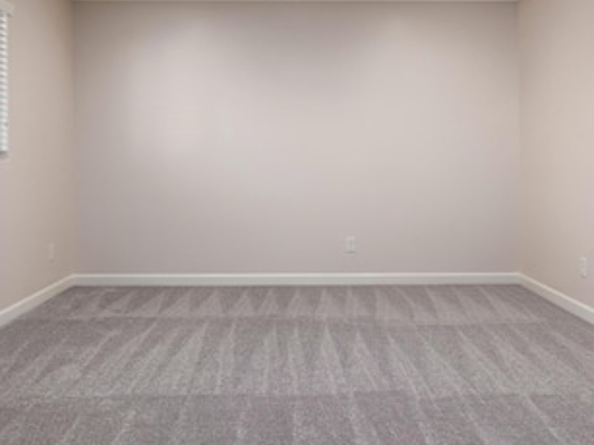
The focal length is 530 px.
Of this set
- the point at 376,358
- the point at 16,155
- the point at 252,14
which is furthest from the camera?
the point at 252,14

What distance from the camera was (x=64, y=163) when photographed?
4359mm

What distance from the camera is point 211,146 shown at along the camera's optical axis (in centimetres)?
452

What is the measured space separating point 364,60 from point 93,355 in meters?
3.07

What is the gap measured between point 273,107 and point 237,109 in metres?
0.32

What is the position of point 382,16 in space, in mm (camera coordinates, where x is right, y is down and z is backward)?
(737, -1793, -4389)

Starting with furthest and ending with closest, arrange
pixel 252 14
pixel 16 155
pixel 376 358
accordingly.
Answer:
1. pixel 252 14
2. pixel 16 155
3. pixel 376 358

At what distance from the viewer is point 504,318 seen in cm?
370

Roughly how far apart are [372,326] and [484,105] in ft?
7.37

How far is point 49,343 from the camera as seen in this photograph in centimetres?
321

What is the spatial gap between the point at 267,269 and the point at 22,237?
6.34ft

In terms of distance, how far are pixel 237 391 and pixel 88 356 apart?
0.97 metres

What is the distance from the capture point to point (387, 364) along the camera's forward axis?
2.88 m

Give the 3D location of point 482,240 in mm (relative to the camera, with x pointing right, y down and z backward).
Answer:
(1609, 135, -4661)

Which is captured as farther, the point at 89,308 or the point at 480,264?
the point at 480,264

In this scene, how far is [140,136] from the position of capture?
4504 millimetres

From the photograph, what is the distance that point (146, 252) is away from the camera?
15.2 feet

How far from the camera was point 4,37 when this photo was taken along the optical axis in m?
3.38

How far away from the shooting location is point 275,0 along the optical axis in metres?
4.32

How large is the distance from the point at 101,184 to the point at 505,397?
3.52 m

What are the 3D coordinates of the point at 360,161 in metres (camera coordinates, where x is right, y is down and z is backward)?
(0.55, -0.55, -4.55)

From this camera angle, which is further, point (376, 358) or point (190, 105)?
point (190, 105)

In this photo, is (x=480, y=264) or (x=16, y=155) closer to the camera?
(x=16, y=155)
